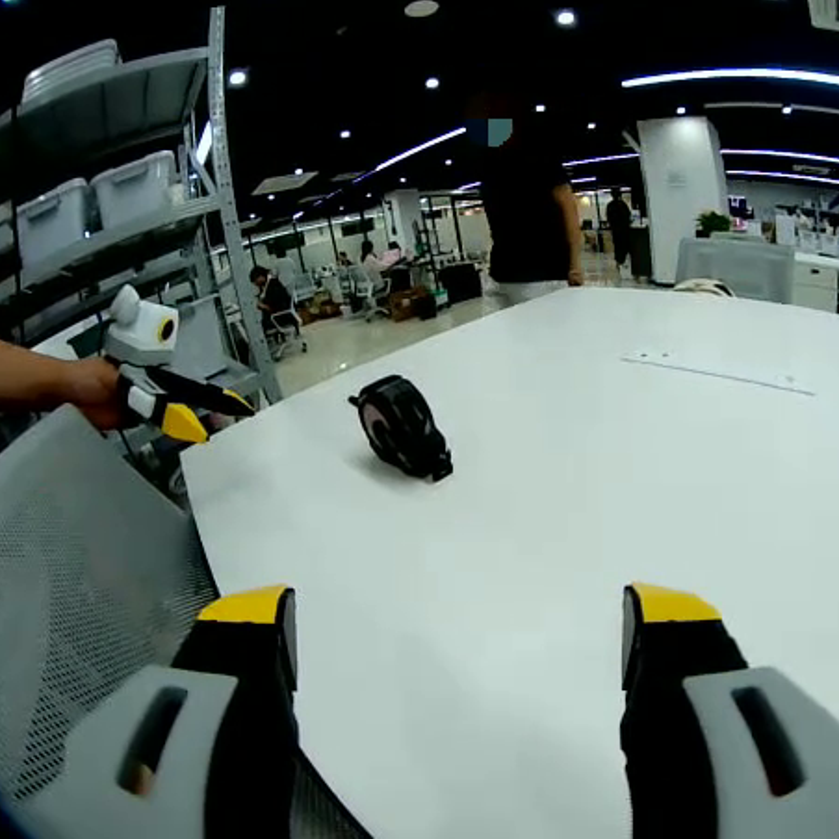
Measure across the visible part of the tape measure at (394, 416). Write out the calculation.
True span ≈ 10.0 cm
Opposite edges: (378, 381), (424, 478)
Span in pixels = √((424 - 378)² + (478 - 381)²) = 107 px
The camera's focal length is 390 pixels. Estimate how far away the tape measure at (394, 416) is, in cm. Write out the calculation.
Distance from the camera = focal length × true span / span in pixels = 390 × 10.0 / 107 = 36.4 cm
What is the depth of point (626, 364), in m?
0.534
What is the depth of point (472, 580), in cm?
24.4
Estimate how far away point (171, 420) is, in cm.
27.6
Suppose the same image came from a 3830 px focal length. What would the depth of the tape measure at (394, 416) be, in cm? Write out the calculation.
Distance from the camera = focal length × true span / span in pixels = 3830 × 10.0 / 107 = 357.9 cm
